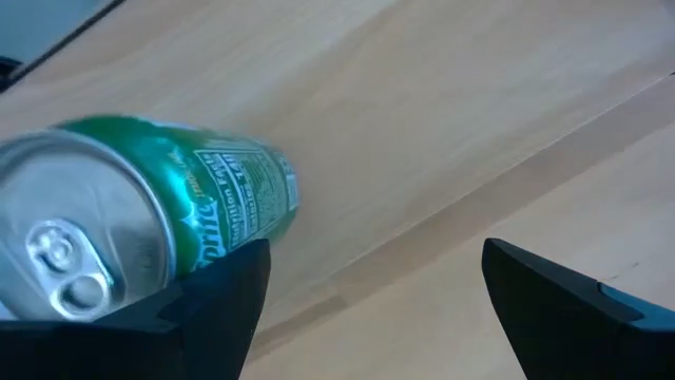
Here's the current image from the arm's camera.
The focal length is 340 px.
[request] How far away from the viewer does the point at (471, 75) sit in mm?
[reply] 187 millimetres
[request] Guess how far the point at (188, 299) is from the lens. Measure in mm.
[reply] 67 millimetres
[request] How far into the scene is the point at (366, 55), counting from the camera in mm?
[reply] 190 millimetres
